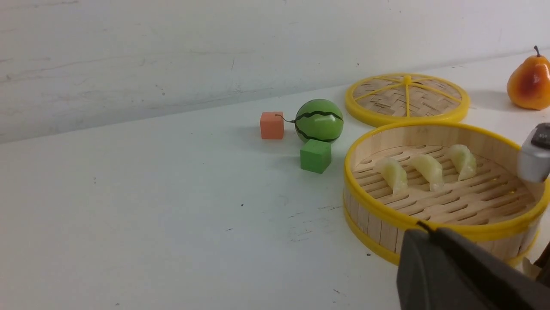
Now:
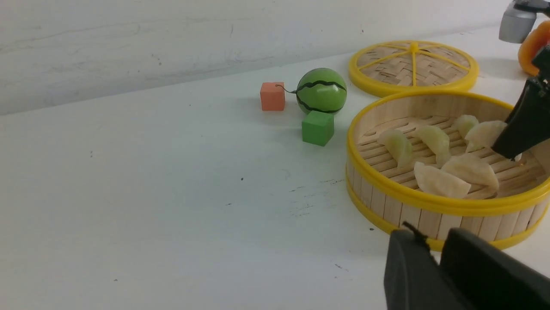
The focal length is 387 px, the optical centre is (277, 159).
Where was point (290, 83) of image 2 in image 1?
[289, 113]
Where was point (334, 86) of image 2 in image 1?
[331, 116]
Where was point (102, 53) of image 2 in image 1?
[107, 83]
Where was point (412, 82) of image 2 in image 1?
[406, 113]
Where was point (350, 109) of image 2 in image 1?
[347, 138]
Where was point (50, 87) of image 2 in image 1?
[56, 115]
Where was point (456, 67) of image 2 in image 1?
[448, 99]
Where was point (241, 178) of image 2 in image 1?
[241, 204]
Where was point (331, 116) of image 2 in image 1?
[329, 144]
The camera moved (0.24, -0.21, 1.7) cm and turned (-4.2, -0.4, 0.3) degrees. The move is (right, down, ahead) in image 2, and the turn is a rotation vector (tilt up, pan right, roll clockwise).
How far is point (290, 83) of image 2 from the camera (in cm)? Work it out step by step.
Same point in image 1: (289, 113)
Lens distortion: small
Without the rotation = (289, 113) rotated by (4.2, 0.4, -0.3) degrees = (292, 84)
Shift in x = 292 - 290 = 2 px, too small to triangulate
Estimated depth ≈ 71.8 cm
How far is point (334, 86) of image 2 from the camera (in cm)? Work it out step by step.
Same point in image 1: (331, 116)
Lens distortion: small
Without the rotation = (331, 116) rotated by (4.2, 0.4, -0.3) degrees = (334, 87)
Shift in y = 87 - 86 = 1 px, too small to triangulate
Estimated depth ≈ 56.2 cm
